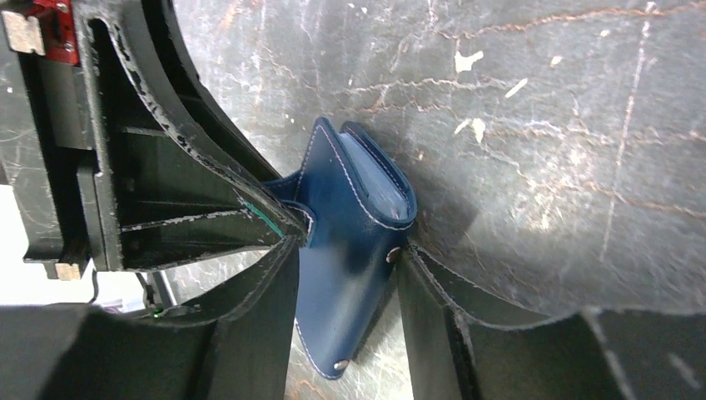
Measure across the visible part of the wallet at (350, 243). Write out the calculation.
Actual span ≈ 9.0 cm
Endpoints: (324, 118), (368, 323)
Span in the image = √((368 - 324)² + (323 - 118)²) = 210 px
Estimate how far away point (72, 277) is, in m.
0.127
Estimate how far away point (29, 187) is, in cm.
10.9
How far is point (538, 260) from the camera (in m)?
0.111
